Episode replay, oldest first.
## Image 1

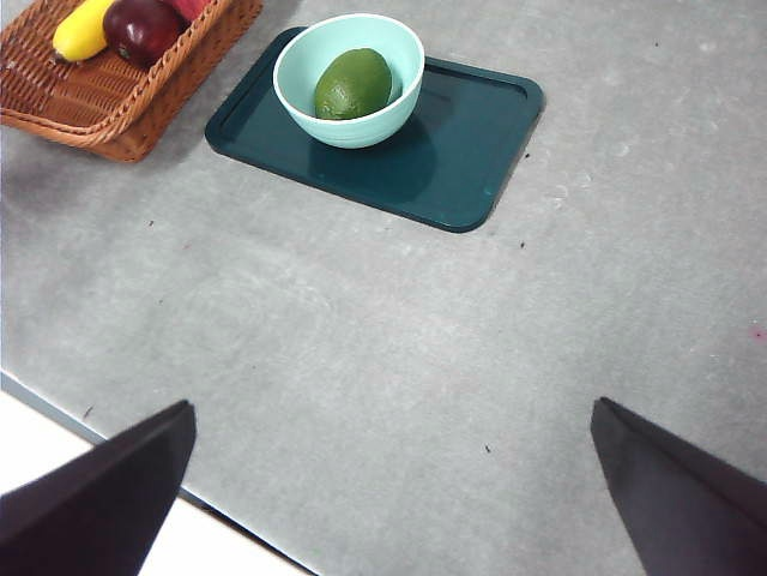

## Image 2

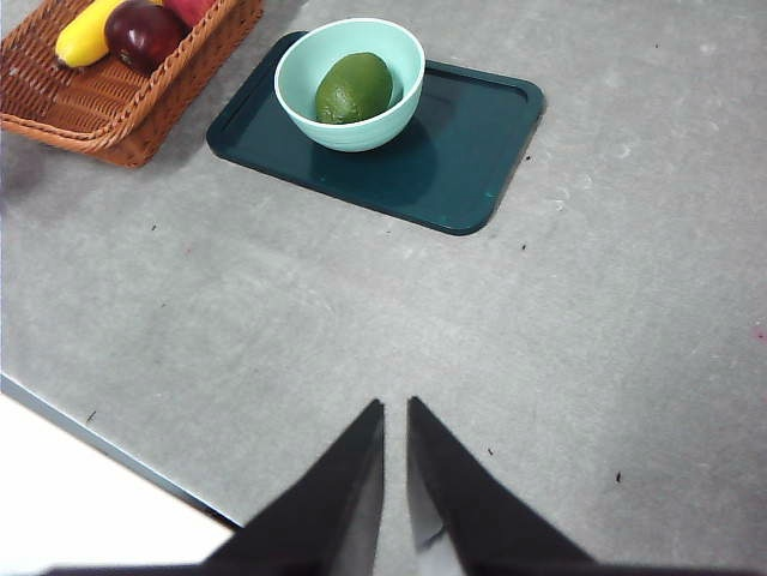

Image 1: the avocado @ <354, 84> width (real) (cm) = 5.8
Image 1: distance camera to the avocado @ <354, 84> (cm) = 40.9
